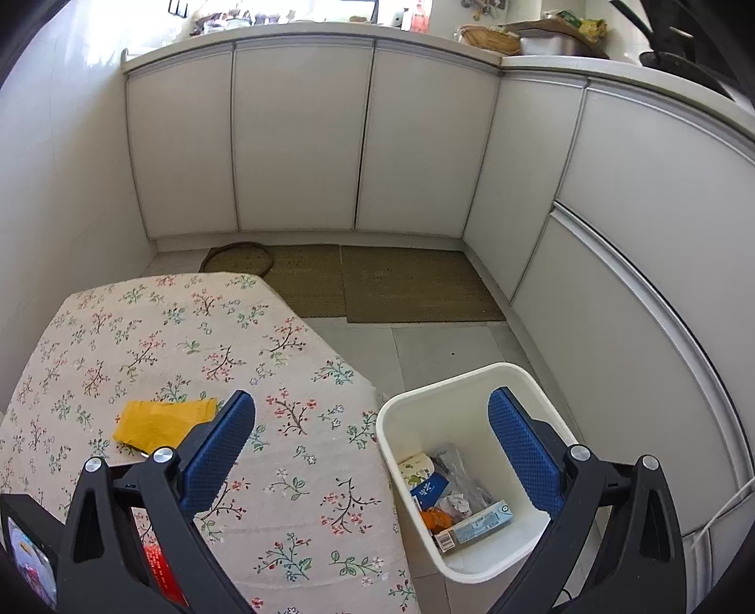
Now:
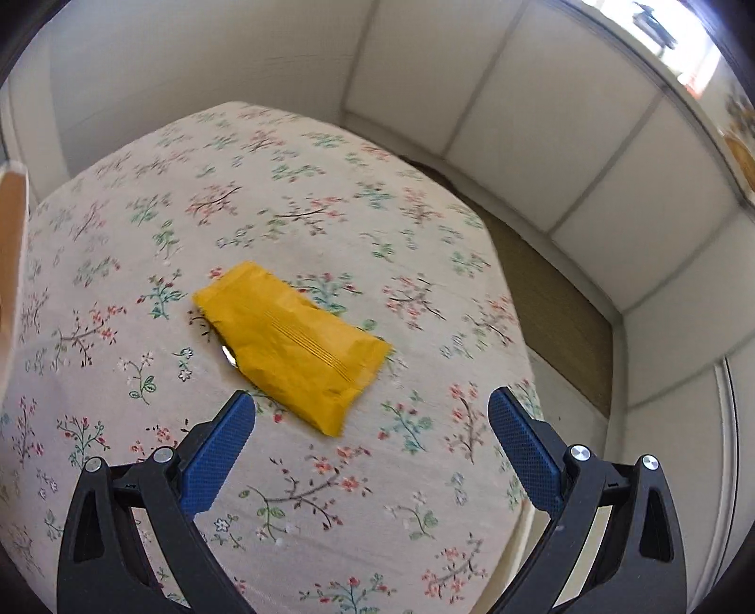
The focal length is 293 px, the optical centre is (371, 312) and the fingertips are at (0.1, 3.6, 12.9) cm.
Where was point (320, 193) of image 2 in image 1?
[145, 336]
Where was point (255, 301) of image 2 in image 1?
[141, 419]
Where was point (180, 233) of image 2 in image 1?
[88, 409]
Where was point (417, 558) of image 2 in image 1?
[307, 511]
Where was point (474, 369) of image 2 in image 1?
[279, 379]
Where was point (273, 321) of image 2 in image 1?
[153, 423]
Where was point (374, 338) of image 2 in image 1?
[208, 400]
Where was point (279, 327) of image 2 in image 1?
[157, 424]
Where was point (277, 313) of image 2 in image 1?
[153, 418]
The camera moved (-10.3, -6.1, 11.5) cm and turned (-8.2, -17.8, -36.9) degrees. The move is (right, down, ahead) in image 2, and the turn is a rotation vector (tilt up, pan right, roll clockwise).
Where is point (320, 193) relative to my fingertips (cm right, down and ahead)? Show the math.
Match in image 1: (145, 336)
Lens distortion: too large to triangulate
Estimated depth: about 26.5 cm
Right of the camera: about -5.0 cm
Down from the camera: about -11.6 cm
Offset = (right, down, depth) - fingertips = (-5.0, -11.6, 26.5) - (0.1, 3.6, 12.9) = (-5.1, -15.2, 13.6) cm
Would the fingertips close on that exact spot? no
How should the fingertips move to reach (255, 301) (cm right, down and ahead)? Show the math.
Match in image 1: (141, 419)
Lens distortion: too large to triangulate
Estimated depth: about 19.0 cm
Right of the camera: about -7.9 cm
Down from the camera: about -0.8 cm
Offset = (right, down, depth) - fingertips = (-7.9, -0.8, 19.0) - (0.1, 3.6, 12.9) = (-8.0, -4.4, 6.1) cm
Would the fingertips close on that exact spot? no
